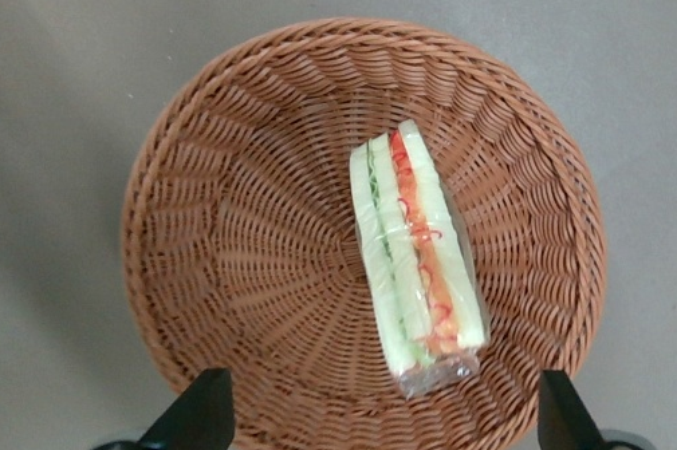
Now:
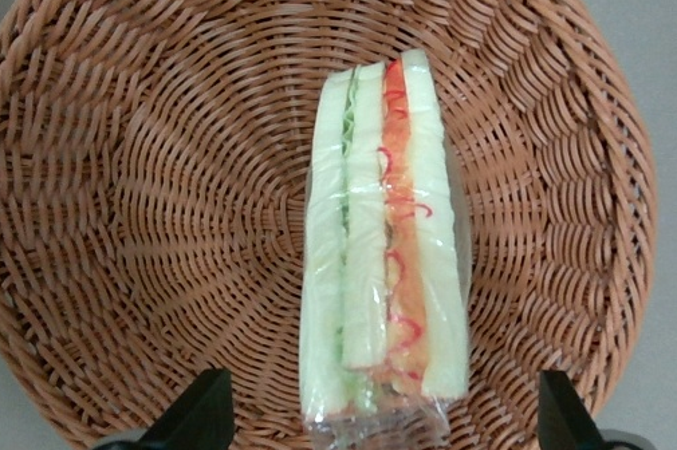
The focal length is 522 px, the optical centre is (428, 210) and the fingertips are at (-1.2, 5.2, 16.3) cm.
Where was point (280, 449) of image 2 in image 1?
[375, 422]
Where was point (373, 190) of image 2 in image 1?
[401, 229]
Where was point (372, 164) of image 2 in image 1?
[396, 211]
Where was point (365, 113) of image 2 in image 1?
[383, 175]
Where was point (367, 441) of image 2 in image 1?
[433, 385]
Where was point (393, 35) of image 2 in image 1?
[388, 111]
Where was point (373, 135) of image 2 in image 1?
[392, 191]
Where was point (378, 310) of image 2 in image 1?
[421, 303]
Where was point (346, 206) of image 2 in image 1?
[387, 243]
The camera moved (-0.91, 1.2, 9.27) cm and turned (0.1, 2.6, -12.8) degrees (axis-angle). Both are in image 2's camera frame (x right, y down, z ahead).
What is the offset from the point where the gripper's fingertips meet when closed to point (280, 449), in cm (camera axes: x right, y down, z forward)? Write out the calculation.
Match in image 1: (375, 422)
Lens distortion: small
With the camera's turn undone = (375, 422) rotated by (-0.1, -2.6, 12.8) degrees = (305, 405)
Shift in y = 405 - 449 = -44 px
Pixels from centre = 405 - 210 = 195 px
Depth = (focal length · move down - pixels from centre · move ahead) / shift = (522 · 1.2 - 195 · 9.27) / (-44) = (626.4 - 1807.65) / (-44) = -1181.25 / (-44) = 26.8 cm
Right of the camera ≈ -7.7 cm
Down from the camera ≈ 12.4 cm
From the fingertips = (right, down, depth) - fingertips = (-7.7, 12.4, 26.8) - (-1.2, 5.2, 16.3) = (-6.5, 7.2, 10.5) cm
Between the fingers? no
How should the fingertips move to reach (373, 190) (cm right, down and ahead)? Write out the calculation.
Match in image 1: (401, 229)
Lens distortion: small
With the camera's turn undone = (401, 229) rotated by (-0.1, -2.6, 12.8) degrees = (374, 221)
Shift in y = 221 - 190 = 31 px
Pixels from centre = 221 - 210 = 11 px
Depth = (focal length · move down - pixels from centre · move ahead) / shift = (522 · 1.2 - 11 · 9.27) / 31 = (626.4 - 101.97) / 31 = 524.43 / 31 = 16.9 cm
Right of the camera = (x - centre x) · depth / focal length = (373 - 428) · 16.9 / 522 = -1.8 cm
Down from the camera = (y - centre y) · depth / focal length = (190 - 210) · 16.9 / 522 = -0.6 cm
From the fingertips = (right, down, depth) - fingertips = (-1.8, -0.6, 16.9) - (-1.2, 5.2, 16.3) = (-0.6, -5.8, 0.6) cm
Between the fingers? no
